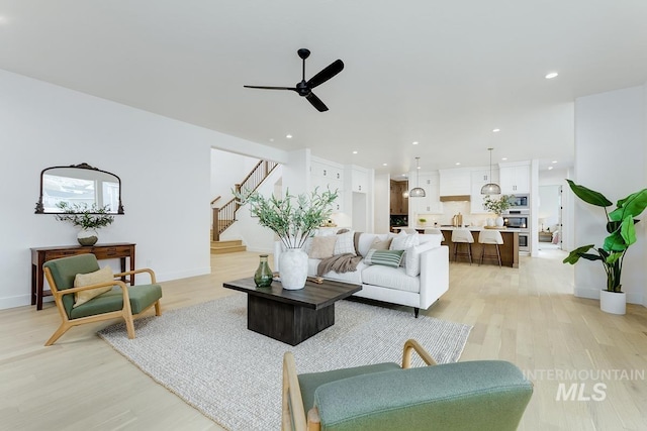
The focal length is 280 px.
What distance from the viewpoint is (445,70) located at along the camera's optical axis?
3.29 meters

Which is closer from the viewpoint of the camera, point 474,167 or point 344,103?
point 344,103

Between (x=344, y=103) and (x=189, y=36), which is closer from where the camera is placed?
(x=189, y=36)

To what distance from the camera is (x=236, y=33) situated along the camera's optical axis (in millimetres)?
2691

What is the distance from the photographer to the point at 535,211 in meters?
8.40

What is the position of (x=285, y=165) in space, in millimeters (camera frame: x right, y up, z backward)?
(-996, 1328, -7477)

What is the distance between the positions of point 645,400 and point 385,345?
1701 millimetres

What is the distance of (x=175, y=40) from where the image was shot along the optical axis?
2.80 metres

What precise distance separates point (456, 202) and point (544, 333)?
24.4 ft

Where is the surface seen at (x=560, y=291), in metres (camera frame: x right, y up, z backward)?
(3.73, -1.19, -4.48)

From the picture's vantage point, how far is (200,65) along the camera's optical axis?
10.7 feet

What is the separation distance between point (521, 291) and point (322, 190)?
526cm

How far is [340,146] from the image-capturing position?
272 inches

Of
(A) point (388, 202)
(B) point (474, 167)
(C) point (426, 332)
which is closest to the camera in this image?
(C) point (426, 332)

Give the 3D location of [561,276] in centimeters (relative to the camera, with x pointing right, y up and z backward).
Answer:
(469, -119, -561)

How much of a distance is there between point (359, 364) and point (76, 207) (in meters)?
4.43

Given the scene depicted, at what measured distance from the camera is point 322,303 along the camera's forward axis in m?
2.45

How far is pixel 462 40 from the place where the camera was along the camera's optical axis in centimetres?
275

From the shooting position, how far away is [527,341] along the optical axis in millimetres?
2684

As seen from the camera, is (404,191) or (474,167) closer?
(474,167)

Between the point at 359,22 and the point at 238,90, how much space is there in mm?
2028

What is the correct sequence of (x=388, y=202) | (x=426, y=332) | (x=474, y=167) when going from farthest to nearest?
(x=388, y=202), (x=474, y=167), (x=426, y=332)

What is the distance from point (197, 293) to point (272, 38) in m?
3.54
